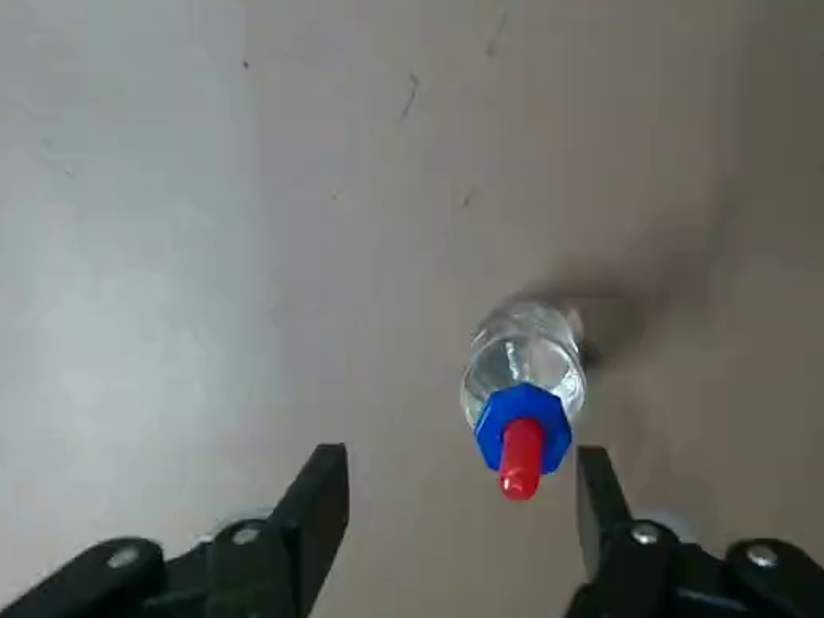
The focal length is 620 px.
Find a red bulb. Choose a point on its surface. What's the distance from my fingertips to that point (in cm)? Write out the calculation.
Where the fingertips would meet: at (464, 470), depth ≈ 15.6 cm
Red bulb: at (522, 459), depth ≈ 21.1 cm
Forward = object depth - fingertip depth = 21.1 - 15.6 = 5.5 cm
Right of the fingertips ≈ 1.7 cm
Down from the fingertips ≈ 1.6 cm
Straight-line distance = sqrt(forward^2 + right^2 + down^2) = sqrt(5.5^2 + 1.7^2 + 1.6^2) = 6.0 cm
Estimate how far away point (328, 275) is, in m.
0.328
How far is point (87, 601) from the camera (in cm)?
8.9
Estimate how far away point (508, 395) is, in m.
0.230
